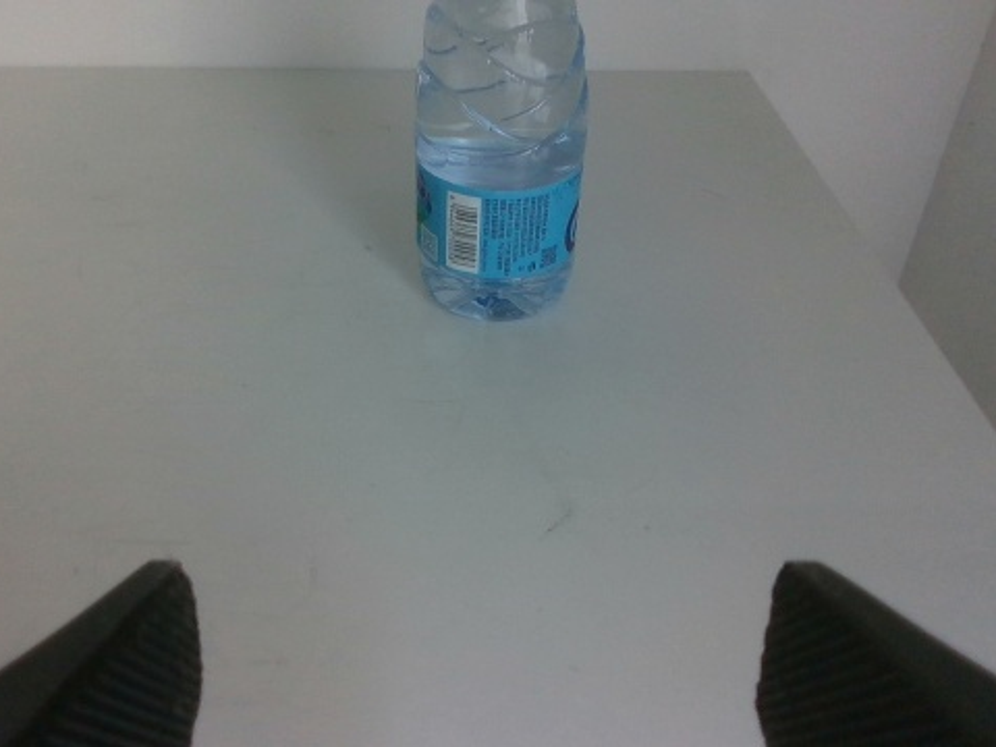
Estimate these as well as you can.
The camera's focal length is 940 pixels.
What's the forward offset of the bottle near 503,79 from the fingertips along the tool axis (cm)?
About 23.5 centimeters

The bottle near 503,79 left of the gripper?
No

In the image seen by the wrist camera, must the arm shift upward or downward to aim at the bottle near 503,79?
Up

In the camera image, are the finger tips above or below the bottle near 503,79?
Below

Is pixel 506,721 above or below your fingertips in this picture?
Below

